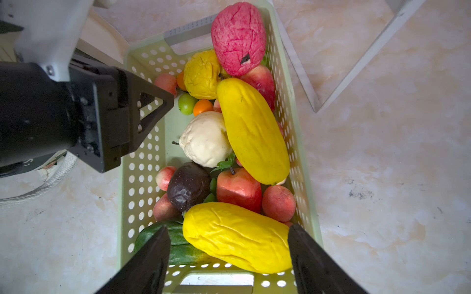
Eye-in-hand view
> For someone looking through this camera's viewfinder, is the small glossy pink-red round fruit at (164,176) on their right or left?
Left
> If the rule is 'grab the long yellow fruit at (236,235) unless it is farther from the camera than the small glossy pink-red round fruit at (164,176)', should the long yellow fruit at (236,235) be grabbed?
Yes
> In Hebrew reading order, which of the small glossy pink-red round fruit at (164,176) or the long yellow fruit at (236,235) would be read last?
The small glossy pink-red round fruit
